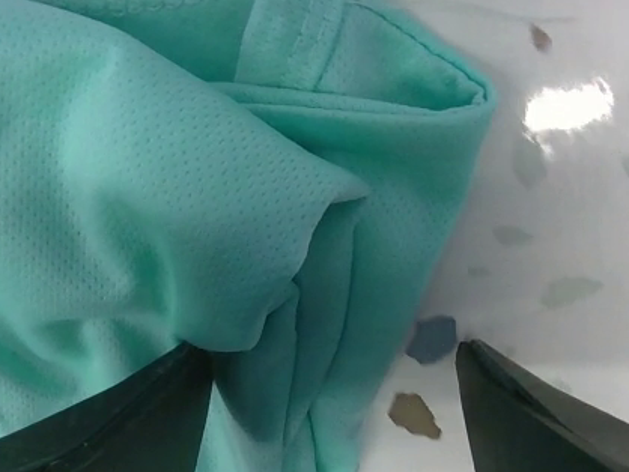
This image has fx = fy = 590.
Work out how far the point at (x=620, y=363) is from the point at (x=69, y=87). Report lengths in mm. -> 139 mm.
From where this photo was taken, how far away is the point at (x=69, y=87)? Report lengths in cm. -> 10.7 cm.
